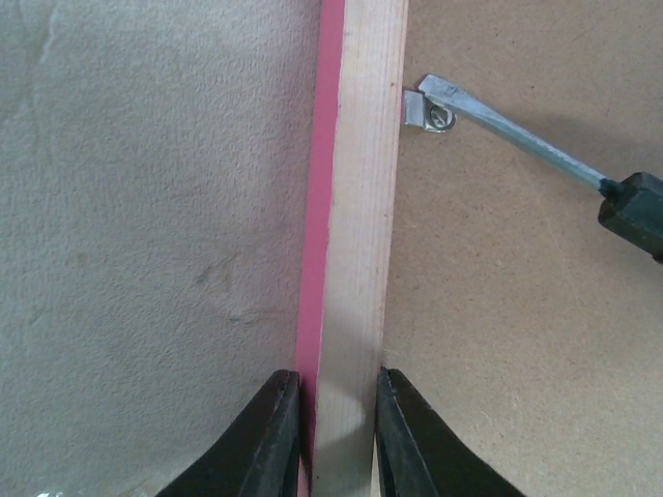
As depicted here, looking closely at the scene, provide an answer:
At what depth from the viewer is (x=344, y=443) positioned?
0.08m

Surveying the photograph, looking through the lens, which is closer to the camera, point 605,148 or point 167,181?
point 167,181

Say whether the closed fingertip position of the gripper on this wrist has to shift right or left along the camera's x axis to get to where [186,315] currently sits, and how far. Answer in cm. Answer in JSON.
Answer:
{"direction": "left", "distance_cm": 3.5}

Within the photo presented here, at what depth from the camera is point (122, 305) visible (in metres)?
0.09

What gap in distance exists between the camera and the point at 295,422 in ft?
0.28

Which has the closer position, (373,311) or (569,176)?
(373,311)

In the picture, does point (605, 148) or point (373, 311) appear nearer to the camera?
point (373, 311)

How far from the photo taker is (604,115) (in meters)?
0.12

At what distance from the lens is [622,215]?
3.20 inches

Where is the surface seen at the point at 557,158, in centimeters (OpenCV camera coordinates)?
(6.0, -2.4, 10.7)

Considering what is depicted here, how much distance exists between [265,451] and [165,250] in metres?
0.05

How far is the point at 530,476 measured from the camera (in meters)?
0.12

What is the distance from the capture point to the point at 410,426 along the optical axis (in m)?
0.06

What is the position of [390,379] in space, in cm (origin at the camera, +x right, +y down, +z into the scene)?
(1.2, 2.7, 8.3)

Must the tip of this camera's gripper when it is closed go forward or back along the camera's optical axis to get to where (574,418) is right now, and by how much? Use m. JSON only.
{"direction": "forward", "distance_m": 0.029}

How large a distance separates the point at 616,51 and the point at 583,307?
0.07 meters

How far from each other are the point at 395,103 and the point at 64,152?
6.9 cm

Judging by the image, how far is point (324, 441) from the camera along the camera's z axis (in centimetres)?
8.0

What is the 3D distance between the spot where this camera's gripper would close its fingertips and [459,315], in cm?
3.9

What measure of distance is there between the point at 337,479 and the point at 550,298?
79 mm

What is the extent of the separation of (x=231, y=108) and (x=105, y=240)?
0.133ft

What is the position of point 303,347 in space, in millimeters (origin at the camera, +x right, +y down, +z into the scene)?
(-7, 22, 93)

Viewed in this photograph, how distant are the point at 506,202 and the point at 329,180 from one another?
55mm

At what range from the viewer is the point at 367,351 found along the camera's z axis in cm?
8.3

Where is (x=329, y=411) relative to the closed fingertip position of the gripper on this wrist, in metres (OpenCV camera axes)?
(-0.002, -0.002, -0.015)
